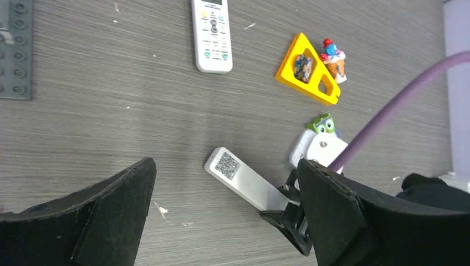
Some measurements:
> How far should I advance the hand so its fingertips are level with the grey studded plate seen at (14, 50)? A rough figure will do.
12 centimetres
> Estimate how much forward motion is left before the fingertips draw even with the small red-capped figurine seen at (332, 59). A rough figure will do.
28 centimetres
> fingertips to the yellow triangle block seen at (316, 80) under 10 centimetres?
no
